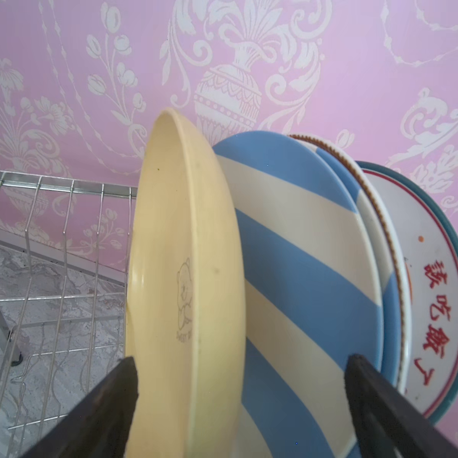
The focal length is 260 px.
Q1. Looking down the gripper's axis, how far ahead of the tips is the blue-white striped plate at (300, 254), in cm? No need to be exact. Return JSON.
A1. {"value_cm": 5}

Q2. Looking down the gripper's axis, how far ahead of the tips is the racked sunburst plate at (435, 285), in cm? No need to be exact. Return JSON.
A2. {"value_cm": 6}

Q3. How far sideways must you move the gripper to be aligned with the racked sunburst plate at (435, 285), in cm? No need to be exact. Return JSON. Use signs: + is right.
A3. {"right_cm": 12}

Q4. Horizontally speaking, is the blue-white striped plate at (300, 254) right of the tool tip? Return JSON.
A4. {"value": true}

